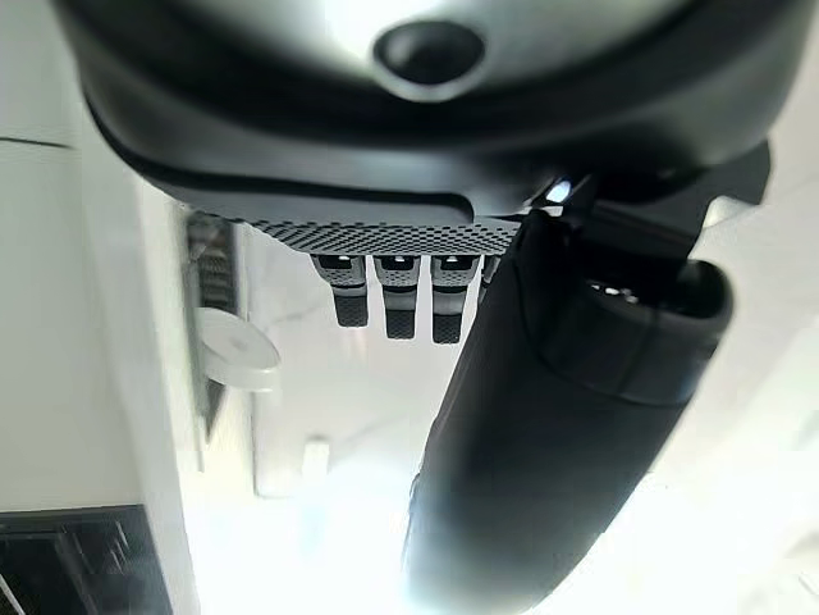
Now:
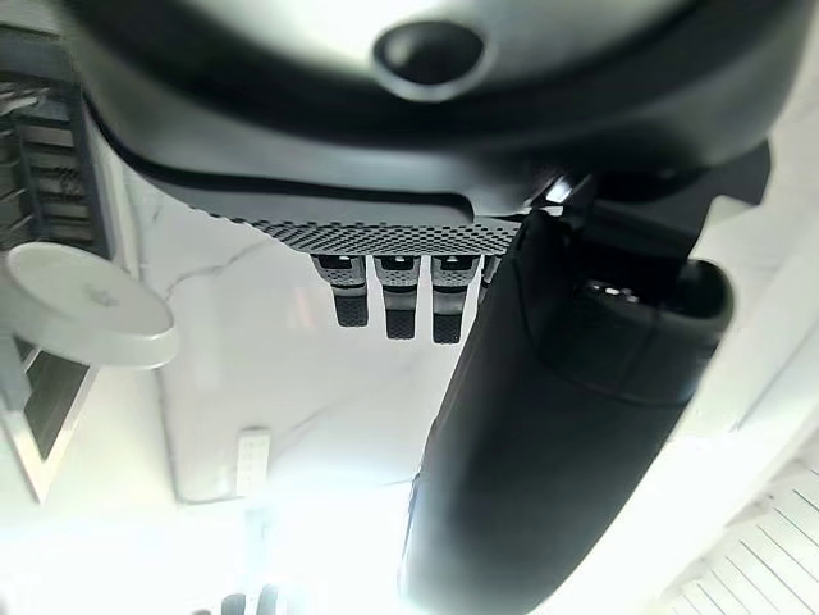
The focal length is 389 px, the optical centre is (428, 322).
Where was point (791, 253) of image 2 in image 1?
out of view
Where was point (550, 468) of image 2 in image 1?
on the gripper
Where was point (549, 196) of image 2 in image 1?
on the gripper
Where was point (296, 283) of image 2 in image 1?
hidden
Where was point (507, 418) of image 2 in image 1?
on the gripper
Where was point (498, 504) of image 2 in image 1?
on the gripper
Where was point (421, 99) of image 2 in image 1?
on the gripper
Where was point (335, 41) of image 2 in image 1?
on the gripper
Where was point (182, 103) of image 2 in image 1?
on the gripper
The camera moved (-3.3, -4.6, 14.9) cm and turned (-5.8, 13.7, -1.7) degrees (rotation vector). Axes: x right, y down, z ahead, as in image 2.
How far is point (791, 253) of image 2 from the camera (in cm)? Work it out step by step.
Same point in image 1: out of view, so can't triangulate
Estimated depth ≈ 100.0 cm
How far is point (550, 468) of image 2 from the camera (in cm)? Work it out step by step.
Same point in image 1: it moves with the camera, so can't triangulate
Estimated depth ≈ 7.1 cm
